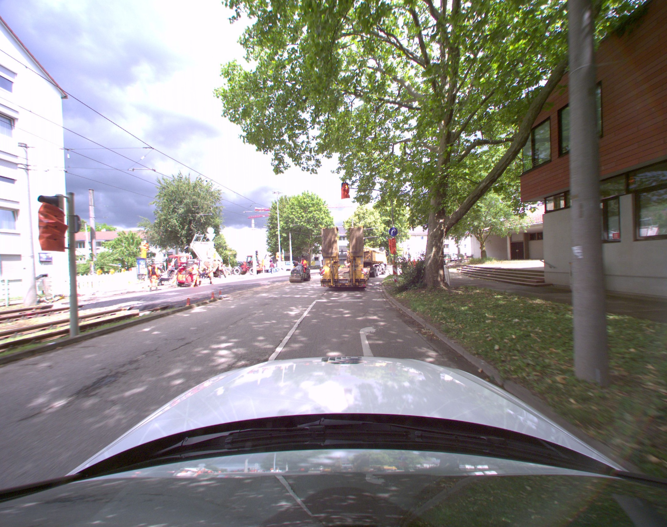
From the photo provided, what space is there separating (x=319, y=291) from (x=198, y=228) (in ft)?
137

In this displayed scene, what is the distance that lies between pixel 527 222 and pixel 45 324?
108 ft

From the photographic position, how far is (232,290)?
15160 mm

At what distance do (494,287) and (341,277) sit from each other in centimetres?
742

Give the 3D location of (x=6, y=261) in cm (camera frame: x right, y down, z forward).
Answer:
(-1948, -4, 1463)

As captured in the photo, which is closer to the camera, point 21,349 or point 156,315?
point 21,349

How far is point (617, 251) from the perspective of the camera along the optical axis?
8.51 metres

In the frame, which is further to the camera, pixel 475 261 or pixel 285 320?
pixel 475 261

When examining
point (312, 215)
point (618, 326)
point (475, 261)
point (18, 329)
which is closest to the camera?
point (618, 326)

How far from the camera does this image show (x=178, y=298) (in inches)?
474

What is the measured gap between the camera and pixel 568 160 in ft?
9.01

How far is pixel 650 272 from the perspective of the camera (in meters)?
7.64

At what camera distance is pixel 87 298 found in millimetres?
12424

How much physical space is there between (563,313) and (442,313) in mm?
2534

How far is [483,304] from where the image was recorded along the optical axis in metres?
6.89

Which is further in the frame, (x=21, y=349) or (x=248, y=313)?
(x=248, y=313)

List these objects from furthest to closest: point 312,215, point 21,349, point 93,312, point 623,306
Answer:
point 312,215, point 93,312, point 623,306, point 21,349

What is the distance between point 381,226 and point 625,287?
4934 centimetres

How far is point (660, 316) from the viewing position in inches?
211

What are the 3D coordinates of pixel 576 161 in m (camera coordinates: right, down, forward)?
(2.56, -1.06, 2.68)

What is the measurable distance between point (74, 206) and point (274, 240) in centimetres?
4467

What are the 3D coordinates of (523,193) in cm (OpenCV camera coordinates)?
(889, -324, 1195)

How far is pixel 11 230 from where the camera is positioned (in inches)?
591
